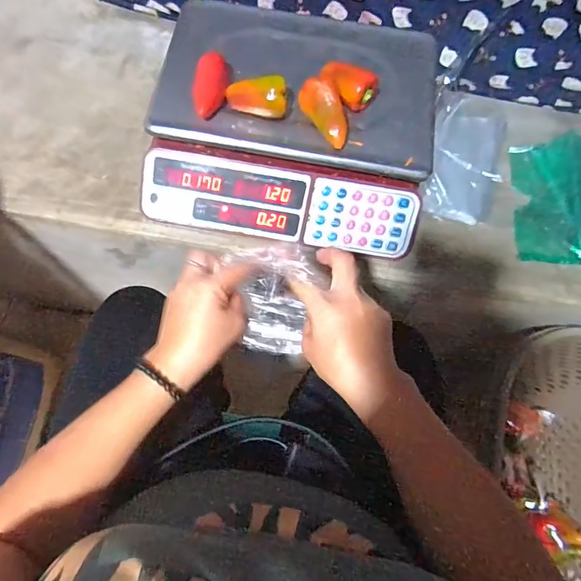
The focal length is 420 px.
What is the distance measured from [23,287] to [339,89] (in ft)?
2.16

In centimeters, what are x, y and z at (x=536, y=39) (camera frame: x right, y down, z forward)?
(37.0, -38.3, 69.8)

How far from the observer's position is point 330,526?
0.28 m

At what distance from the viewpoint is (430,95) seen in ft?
1.88

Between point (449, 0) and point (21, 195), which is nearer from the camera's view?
point (21, 195)

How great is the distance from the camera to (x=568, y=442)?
0.85 m

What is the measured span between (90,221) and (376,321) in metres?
0.41

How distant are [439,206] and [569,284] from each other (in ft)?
0.63

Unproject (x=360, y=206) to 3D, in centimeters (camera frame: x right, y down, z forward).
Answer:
(8.2, -10.3, 53.5)

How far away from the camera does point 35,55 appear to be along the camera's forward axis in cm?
61.4

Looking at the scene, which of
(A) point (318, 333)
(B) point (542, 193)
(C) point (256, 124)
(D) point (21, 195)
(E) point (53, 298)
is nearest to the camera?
(A) point (318, 333)

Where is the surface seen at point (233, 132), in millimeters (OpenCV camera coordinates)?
(-70, -189, 508)

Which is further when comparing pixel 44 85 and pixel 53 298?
pixel 53 298

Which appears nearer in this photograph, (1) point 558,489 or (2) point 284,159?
(2) point 284,159

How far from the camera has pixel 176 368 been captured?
347 mm

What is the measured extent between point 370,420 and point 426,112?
1.321 feet

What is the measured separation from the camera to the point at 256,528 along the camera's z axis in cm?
26.3

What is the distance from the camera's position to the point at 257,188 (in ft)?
1.74

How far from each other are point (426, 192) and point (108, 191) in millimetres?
445

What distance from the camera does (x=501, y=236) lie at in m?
0.62

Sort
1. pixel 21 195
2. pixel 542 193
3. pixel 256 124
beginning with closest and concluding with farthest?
1. pixel 256 124
2. pixel 21 195
3. pixel 542 193

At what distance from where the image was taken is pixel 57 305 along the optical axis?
79.3 centimetres

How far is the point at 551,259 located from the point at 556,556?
0.50 meters
